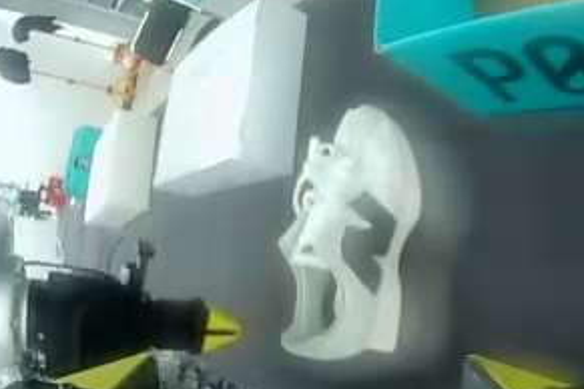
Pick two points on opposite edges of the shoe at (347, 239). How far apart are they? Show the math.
True size ≈ 28.2 cm
Edges: (327, 358), (370, 107)
Size in the image = √((370 − 327)² + (358 − 107)²) = 255 px
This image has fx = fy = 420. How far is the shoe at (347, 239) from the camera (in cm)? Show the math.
Depth = focal length × true size ÷ size in the image = 420 × 28.2 ÷ 255 = 46.4 cm
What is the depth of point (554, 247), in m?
0.330
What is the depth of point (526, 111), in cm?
36.5
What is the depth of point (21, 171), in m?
3.582
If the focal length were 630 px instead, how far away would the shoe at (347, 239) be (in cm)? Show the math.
Depth = focal length × true size ÷ size in the image = 630 × 28.2 ÷ 255 = 69.7 cm
